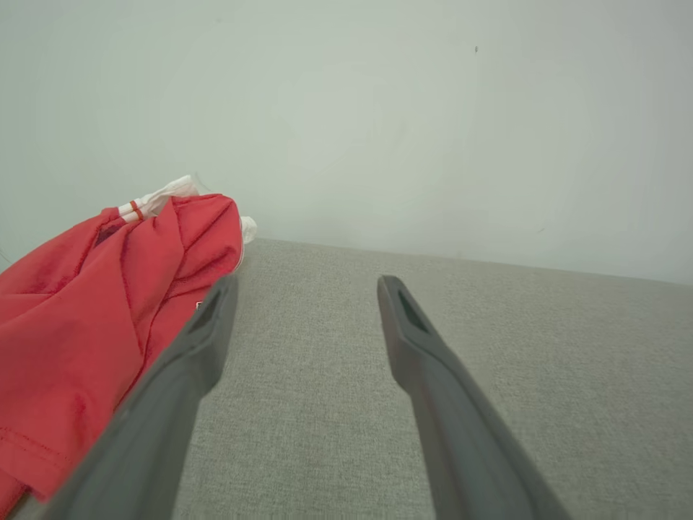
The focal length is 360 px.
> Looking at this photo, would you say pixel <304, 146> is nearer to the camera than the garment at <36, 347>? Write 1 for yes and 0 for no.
0
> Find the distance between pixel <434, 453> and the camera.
6.8 centimeters
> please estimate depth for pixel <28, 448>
15.4 centimeters
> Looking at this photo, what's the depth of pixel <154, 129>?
49.8 centimeters
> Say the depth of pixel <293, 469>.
19.1 centimeters
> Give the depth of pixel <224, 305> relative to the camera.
8.9 centimeters
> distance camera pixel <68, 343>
16.4 centimeters
